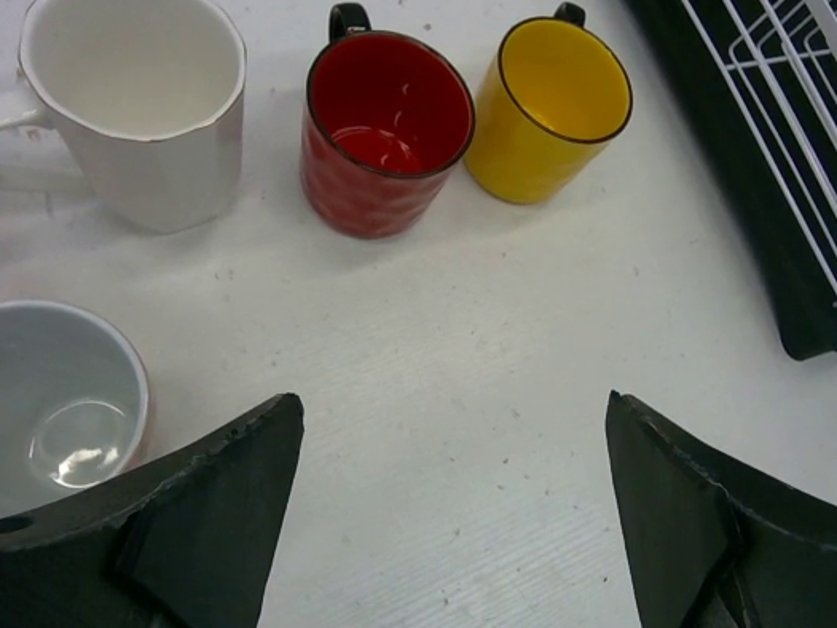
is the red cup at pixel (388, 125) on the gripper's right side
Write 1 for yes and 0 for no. 0
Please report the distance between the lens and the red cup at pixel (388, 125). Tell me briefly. Around 38.5 centimetres.
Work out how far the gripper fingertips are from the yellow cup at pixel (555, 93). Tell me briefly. Close to 32.9 centimetres.
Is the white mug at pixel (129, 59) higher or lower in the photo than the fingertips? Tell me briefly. The white mug at pixel (129, 59) is higher in the photo.
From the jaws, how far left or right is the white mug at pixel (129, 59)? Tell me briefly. It comes to 14.8 centimetres left.
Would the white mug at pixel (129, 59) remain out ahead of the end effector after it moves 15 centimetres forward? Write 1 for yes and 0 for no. 1
